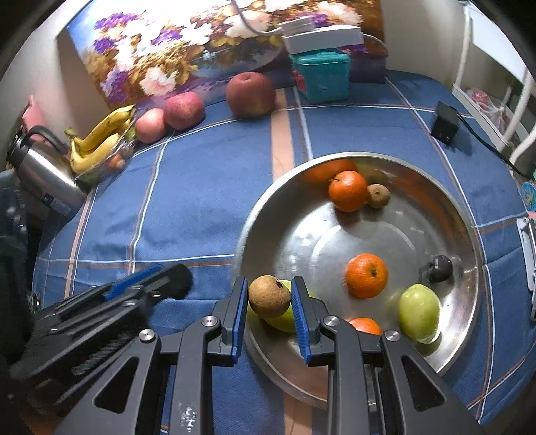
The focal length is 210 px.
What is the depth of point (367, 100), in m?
0.260
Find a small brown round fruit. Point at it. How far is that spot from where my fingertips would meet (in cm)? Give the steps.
Where the fingertips would meet: at (268, 286), depth ≈ 12.9 cm
Small brown round fruit: at (268, 296), depth ≈ 10.8 cm
Forward = object depth - fingertip depth = 10.8 - 12.9 = -2.1 cm
Right of the fingertips ≈ 0.0 cm
Down from the fingertips ≈ 0.0 cm
Distance = √(forward² + right² + down²) = √((-2.1)² + 0.0² + 0.0²) = 2.1 cm
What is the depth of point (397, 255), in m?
0.168
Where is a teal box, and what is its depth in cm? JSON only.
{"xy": [321, 73], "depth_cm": 22.3}
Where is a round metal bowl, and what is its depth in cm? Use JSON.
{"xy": [294, 233], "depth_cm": 20.0}
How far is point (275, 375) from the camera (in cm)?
12.4
